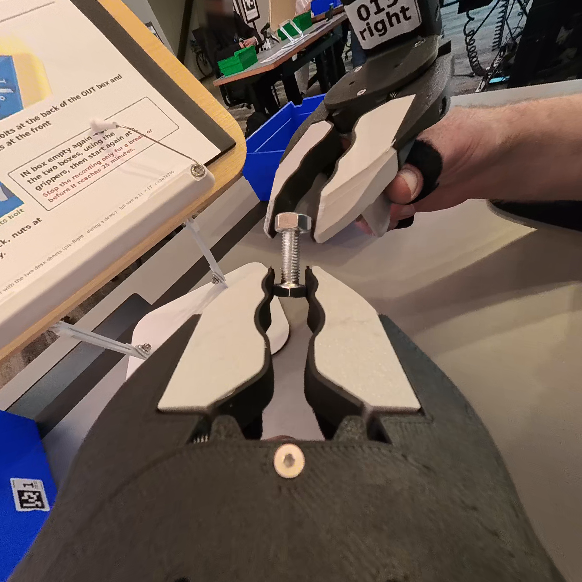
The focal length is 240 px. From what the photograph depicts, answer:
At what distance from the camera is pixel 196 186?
206 mm

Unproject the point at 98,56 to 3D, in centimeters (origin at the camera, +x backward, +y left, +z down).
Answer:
(-21.2, 16.8, -20.4)

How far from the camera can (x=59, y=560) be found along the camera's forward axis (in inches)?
1.49

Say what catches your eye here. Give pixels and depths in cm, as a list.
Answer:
- silver hex nut [289,289]: 11.9 cm
- grey desk [441,299]: 25.4 cm
- tilted instruction board [94,132]: 20.3 cm
- silver bolt [291,249]: 11.9 cm

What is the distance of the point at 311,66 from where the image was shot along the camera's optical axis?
127.28 inches

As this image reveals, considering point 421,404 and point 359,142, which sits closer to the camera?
point 421,404

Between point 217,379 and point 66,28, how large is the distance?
33.2cm

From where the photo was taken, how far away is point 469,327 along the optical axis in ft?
0.750

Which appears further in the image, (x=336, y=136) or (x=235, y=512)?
(x=336, y=136)

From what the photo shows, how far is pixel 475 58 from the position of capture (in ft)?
6.953

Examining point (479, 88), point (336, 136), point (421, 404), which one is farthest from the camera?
point (479, 88)

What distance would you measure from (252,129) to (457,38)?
278.6cm

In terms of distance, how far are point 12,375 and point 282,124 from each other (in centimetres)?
234.9

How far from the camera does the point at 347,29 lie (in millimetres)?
2485

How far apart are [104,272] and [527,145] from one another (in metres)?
0.329

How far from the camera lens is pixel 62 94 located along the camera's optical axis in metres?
0.200

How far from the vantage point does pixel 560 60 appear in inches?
58.75

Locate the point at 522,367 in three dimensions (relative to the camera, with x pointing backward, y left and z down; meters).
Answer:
(-0.198, -0.187, 0.062)
